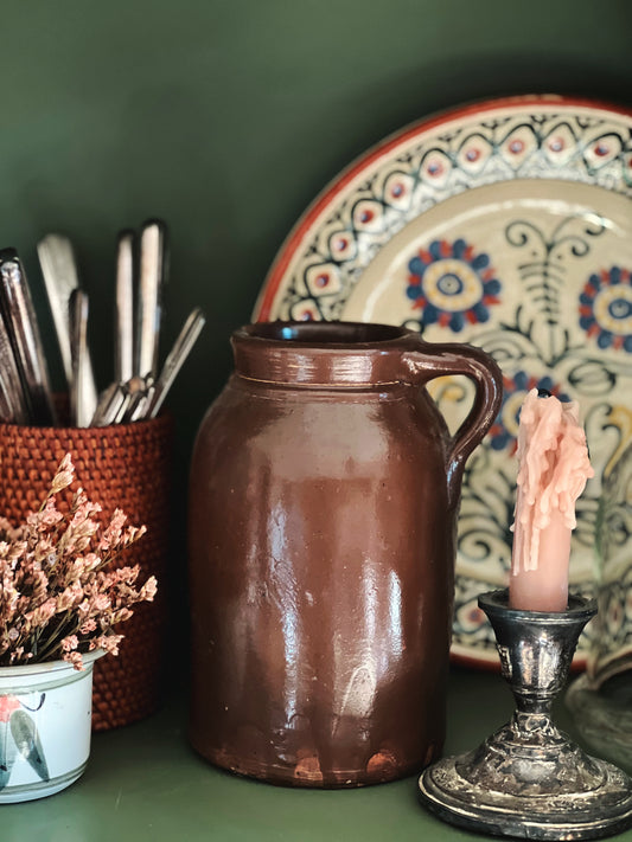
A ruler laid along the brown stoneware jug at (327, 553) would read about 186 mm.
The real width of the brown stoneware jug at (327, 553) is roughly 107 mm.
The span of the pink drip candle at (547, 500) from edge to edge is 22 mm.
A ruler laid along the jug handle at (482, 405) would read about 66 mm.
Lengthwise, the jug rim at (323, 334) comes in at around 75 mm.
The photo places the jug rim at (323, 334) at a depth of 811 mm.
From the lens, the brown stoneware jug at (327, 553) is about 750 mm away.
